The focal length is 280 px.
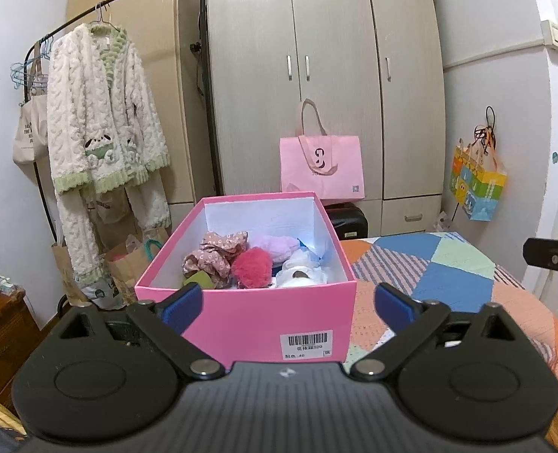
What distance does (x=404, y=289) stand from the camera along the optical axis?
0.380 metres

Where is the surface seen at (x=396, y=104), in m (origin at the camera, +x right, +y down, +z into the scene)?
(0.506, -0.529, 1.059)

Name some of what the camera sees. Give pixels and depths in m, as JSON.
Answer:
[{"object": "pink box", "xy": [252, 319], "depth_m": 0.239}, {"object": "lilac plush", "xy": [279, 247], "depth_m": 0.400}, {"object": "floral scrunchie", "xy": [215, 251], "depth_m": 0.374}, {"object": "patchwork cloth", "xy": [452, 266], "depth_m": 0.413}, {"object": "white plush", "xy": [301, 275], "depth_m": 0.290}, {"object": "red pompom", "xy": [251, 267], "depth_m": 0.367}]

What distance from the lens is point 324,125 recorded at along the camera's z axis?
1086 millimetres

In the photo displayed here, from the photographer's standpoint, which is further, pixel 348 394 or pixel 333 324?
pixel 333 324

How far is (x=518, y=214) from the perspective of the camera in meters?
0.693

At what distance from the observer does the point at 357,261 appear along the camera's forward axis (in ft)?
1.546

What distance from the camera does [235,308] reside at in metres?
0.234

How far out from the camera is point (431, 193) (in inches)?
48.22

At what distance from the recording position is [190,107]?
119.8 cm

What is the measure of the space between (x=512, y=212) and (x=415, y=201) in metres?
0.542

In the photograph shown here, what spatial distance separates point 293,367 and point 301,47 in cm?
117.5

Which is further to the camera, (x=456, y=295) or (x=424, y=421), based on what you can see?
(x=456, y=295)

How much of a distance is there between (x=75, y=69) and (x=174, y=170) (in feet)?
2.236

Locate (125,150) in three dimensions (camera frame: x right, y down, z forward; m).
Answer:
(-0.581, -0.284, 0.920)

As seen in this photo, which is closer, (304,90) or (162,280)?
(162,280)

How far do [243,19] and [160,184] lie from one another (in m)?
0.820

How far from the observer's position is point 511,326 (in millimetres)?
64
